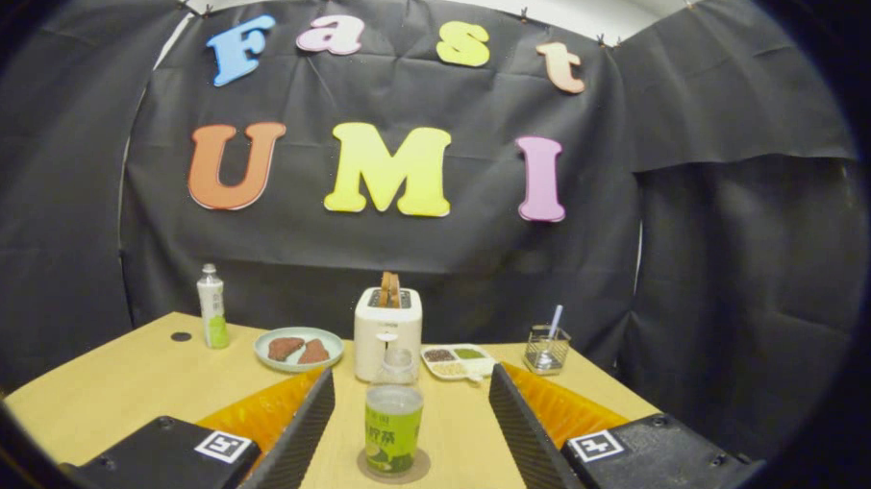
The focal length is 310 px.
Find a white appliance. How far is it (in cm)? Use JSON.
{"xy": [383, 322], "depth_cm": 50.7}
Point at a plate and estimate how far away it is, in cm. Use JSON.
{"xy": [297, 331], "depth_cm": 68.7}
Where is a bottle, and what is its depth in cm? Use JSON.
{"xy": [391, 399], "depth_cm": 26.5}
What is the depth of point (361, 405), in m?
0.441
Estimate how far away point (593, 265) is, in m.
0.861
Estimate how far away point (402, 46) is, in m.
0.815
